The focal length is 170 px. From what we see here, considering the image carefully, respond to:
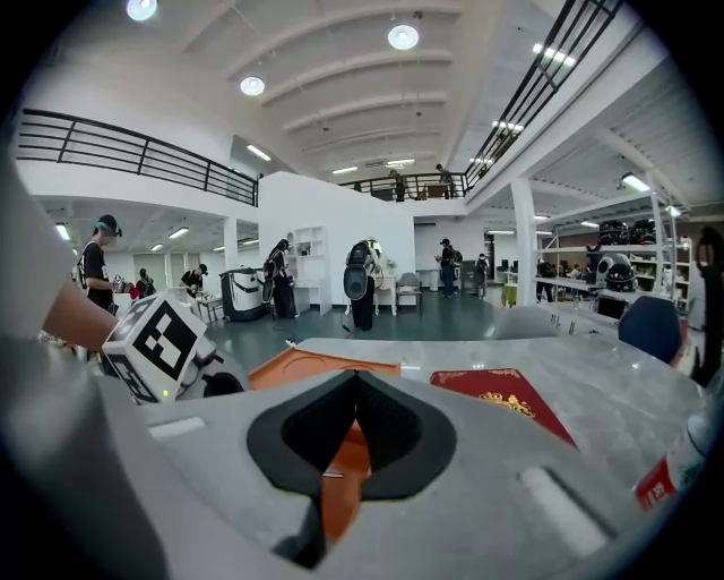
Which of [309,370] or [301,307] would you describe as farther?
[301,307]

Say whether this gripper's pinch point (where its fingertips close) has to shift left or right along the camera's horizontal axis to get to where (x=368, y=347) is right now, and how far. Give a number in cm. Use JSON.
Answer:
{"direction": "right", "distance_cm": 3.6}

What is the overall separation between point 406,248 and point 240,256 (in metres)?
4.960

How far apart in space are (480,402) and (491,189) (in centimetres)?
440.8

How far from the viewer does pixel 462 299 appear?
13.012ft

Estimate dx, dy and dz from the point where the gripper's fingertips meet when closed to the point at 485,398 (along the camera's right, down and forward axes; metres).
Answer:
(0.199, 0.118, 0.087)

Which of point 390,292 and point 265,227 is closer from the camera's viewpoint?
point 390,292

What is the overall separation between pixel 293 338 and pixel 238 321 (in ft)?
5.446

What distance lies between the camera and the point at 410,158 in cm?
503.8

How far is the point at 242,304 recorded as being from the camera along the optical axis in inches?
118.88

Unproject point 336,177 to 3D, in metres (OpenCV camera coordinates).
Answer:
(-0.828, -4.018, 5.722)

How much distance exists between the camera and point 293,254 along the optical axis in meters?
3.732

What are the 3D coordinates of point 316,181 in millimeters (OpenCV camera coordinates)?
(-988, -2394, 3548)

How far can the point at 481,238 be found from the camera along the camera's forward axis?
15.203 ft

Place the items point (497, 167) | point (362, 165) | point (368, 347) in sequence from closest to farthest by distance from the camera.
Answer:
1. point (368, 347)
2. point (497, 167)
3. point (362, 165)

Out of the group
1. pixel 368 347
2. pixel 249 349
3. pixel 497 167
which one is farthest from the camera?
pixel 497 167

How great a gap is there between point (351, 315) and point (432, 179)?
455.8 cm

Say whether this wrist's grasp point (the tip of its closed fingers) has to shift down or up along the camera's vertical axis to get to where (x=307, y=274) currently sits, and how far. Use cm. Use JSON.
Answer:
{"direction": "up", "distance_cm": 28.3}

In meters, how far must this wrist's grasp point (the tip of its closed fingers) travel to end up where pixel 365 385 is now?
0.022

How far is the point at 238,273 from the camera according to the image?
2964mm

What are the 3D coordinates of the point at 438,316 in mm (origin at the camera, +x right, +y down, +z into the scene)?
(1451, 577, 2915)

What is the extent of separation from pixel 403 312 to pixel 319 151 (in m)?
6.410

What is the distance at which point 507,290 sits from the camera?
2988 millimetres

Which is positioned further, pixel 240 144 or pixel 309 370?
pixel 240 144

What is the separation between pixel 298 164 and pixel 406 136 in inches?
155.80

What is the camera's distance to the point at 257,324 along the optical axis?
2.902m

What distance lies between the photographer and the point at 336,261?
3634 millimetres
